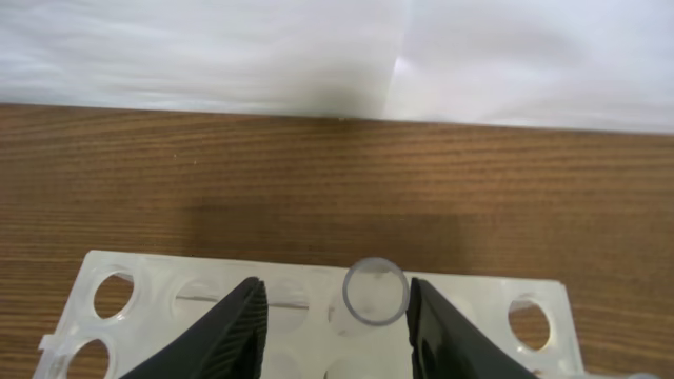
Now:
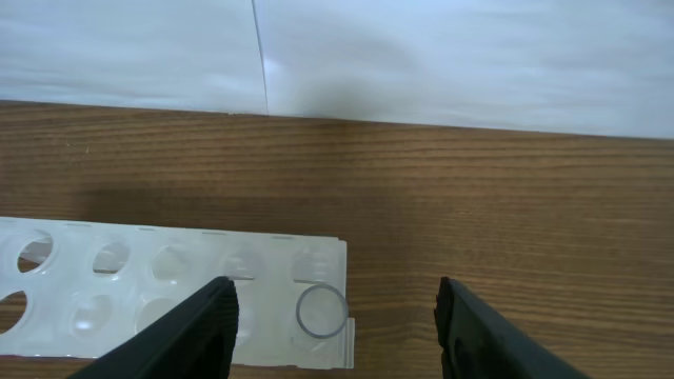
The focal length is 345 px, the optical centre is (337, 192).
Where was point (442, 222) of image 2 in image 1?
[599, 244]
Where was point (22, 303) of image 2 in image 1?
hidden
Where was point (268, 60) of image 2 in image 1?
[401, 60]
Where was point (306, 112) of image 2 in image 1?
[426, 115]
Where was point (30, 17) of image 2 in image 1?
[152, 20]
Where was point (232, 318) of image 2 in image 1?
on the gripper
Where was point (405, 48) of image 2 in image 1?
[572, 41]
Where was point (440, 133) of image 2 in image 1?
[579, 138]
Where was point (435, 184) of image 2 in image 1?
[583, 199]
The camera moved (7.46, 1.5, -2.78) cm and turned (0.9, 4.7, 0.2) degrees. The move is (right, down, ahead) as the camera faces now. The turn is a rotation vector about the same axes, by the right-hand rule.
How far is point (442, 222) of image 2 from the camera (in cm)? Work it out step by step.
In image 1: (599, 244)
Lens distortion: small
Without the rotation = (599, 244) rotated by (-0.9, -4.7, -0.2) degrees = (558, 246)
Shift in x = 558 - 442 = 116 px
Pixels from centre = 558 - 337 = 221 px
Depth = (focal length × move right - pixels from centre × move ahead) / shift = (345 × 7.46 - 221 × (-2.78)) / 116 = (2573.7 - (-614.38)) / 116 = 3188.08 / 116 = 27.5 cm
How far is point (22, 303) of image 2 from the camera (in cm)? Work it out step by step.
In image 1: hidden, so can't triangulate
Depth ≈ 21.7 cm
